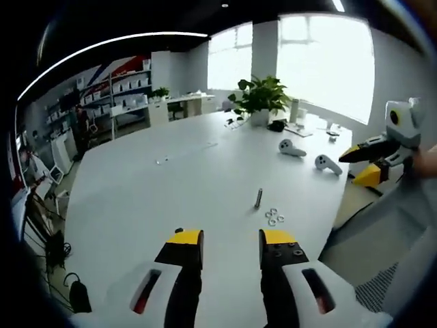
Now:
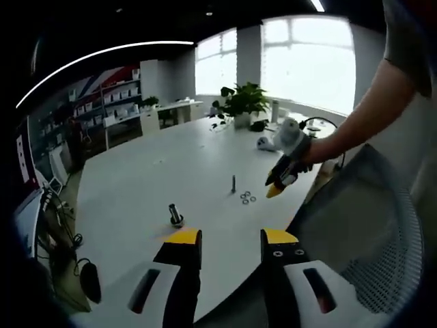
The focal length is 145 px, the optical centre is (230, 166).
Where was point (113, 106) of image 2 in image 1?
[122, 96]
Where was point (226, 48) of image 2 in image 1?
[241, 43]
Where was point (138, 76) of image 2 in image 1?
[149, 67]
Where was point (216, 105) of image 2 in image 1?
[232, 99]
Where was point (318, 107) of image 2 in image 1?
[334, 110]
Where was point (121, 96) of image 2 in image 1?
[131, 85]
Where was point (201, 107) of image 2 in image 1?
[212, 101]
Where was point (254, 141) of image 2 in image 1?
[275, 142]
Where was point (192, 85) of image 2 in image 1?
[205, 78]
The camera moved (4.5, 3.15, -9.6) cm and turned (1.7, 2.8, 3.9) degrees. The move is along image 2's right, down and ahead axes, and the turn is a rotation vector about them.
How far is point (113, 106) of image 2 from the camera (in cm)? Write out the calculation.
Match in image 1: (122, 96)
Lens distortion: too large to triangulate
Depth by eye: about 346.4 cm
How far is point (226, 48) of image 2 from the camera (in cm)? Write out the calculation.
Match in image 1: (241, 43)
Lens distortion: too large to triangulate
Depth by eye: about 275.2 cm
